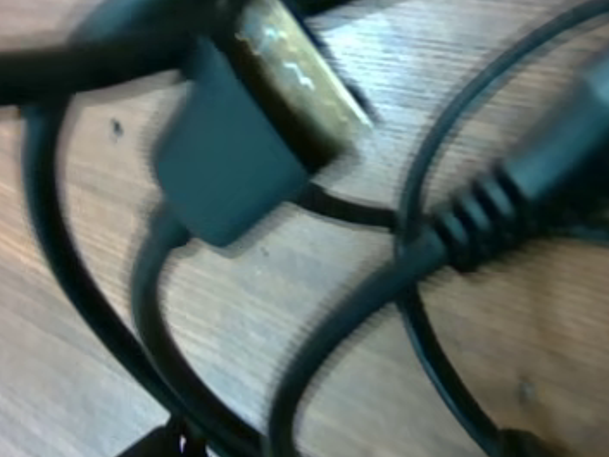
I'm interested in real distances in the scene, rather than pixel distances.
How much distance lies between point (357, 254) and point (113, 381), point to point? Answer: ~12.8 centimeters
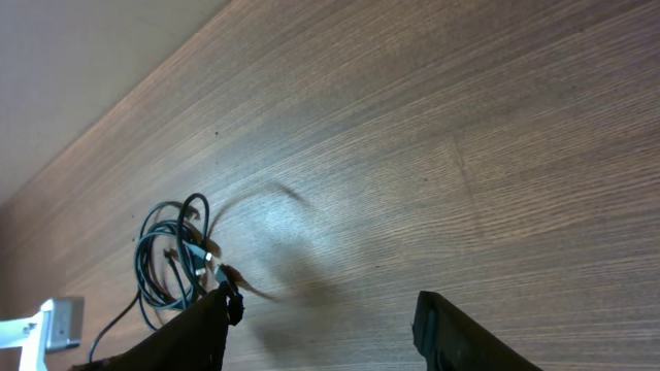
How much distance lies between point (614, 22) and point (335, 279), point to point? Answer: ~32.0 centimeters
